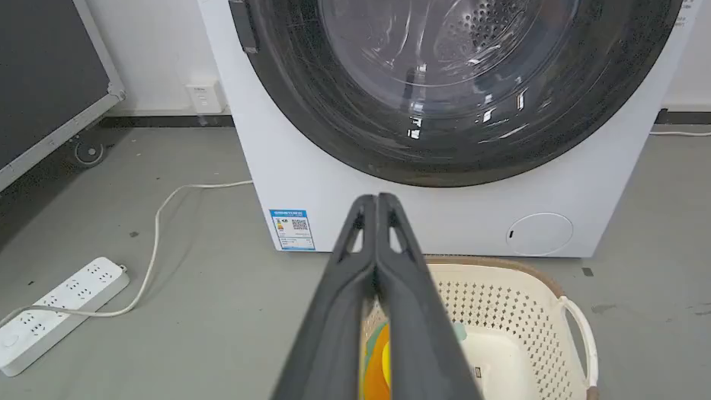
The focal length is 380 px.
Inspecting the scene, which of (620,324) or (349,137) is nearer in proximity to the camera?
(349,137)

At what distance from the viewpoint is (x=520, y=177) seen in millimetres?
562

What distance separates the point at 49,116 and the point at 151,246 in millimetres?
447

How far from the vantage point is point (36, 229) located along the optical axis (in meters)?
0.96

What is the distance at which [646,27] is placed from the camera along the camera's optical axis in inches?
14.12

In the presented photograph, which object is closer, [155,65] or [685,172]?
[685,172]

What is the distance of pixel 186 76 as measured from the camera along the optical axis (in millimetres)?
1158

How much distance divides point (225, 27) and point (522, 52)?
1.278ft

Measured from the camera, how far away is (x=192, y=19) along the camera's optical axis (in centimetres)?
103.4

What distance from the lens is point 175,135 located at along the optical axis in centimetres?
126.1

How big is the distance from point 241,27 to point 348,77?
0.15 metres

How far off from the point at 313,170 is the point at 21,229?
0.85 metres

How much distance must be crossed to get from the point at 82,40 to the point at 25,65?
7.46 inches

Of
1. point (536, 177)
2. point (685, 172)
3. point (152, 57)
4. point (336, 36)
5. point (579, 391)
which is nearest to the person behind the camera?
point (579, 391)

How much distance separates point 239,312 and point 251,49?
1.540ft

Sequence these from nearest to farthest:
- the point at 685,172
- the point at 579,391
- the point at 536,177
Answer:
1. the point at 579,391
2. the point at 536,177
3. the point at 685,172

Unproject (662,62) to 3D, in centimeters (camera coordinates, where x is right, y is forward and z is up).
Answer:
(38.5, 41.9, 17.3)

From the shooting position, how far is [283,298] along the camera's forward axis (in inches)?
28.10

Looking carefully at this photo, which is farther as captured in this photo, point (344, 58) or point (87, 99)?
point (87, 99)

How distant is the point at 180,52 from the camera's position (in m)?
1.11

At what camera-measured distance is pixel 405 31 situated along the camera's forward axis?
1.609ft

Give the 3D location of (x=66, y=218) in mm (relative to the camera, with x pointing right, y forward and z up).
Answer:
(-733, 980, -46)

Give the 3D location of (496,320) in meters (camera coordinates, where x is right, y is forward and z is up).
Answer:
(0.226, 0.587, -0.195)
